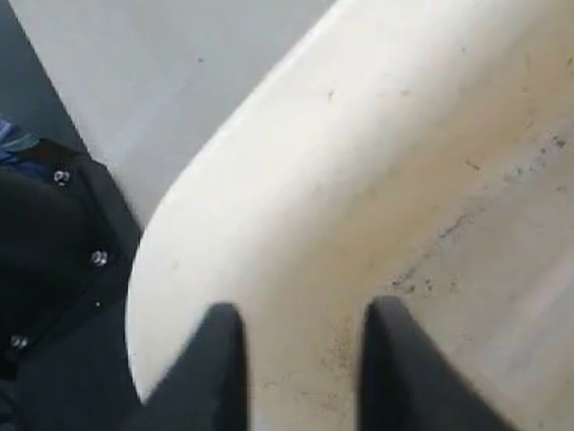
### Length of the straight line joining the surface at (529, 47) and the surface at (146, 36)?
(1) 111.0 centimetres
(2) 29.2 centimetres
(3) 14.9 centimetres
(4) 56.9 centimetres
(2)

### Measure how far the surface at (407, 183) and the surface at (190, 360) are from each other.
(1) 12.7 centimetres
(2) 23.0 centimetres
(2)

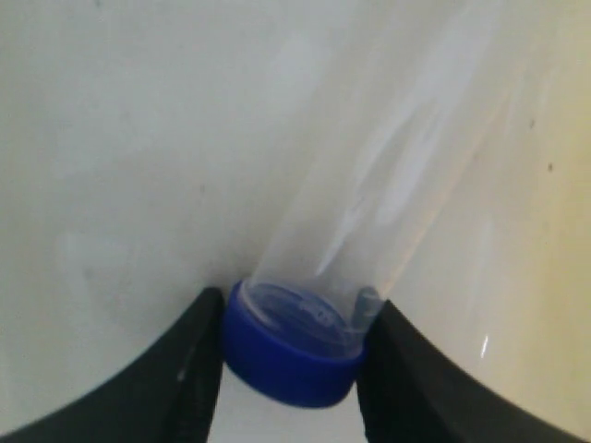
### Length of the straight line joining the surface at (560, 263) and the surface at (45, 382)?
(1) 13.7 centimetres
(2) 76.5 centimetres
(3) 43.1 centimetres
(4) 24.3 centimetres
(1)

### Measure how far the surface at (240, 360) and the surface at (22, 405) are from each other.
(1) 14.3 centimetres
(2) 3.1 centimetres
(3) 6.7 centimetres
(4) 1.5 centimetres
(3)

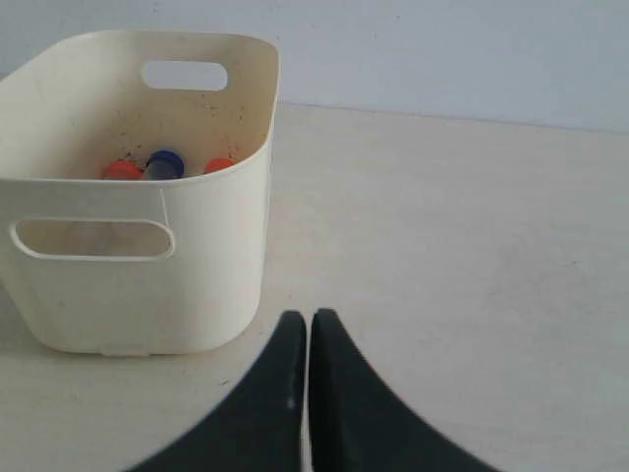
### Length of the straight line joining the orange cap @ (123, 170) and the blue cap @ (167, 157)?
(1) 2.0 centimetres
(2) 2.9 centimetres
(3) 4.2 centimetres
(4) 6.1 centimetres
(3)

### Measure how far the surface at (402, 302) and the surface at (134, 306) are from each other.
(1) 75.6 centimetres
(2) 37.8 centimetres
(3) 18.9 centimetres
(3)

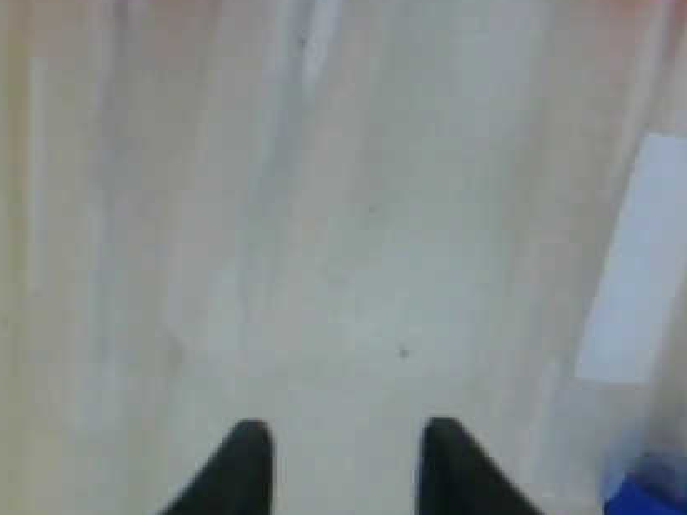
### Length of the straight line joining the orange-capped tube @ (647, 254) and the surface at (70, 312)?
(1) 11.5 centimetres
(2) 6.8 centimetres
(3) 19.5 centimetres
(1)

### Measure how far the surface at (422, 212) and the surface at (629, 109) are from each other.
(1) 6.8 centimetres
(2) 11.2 centimetres
(3) 18.3 centimetres
(4) 4.2 centimetres
(4)

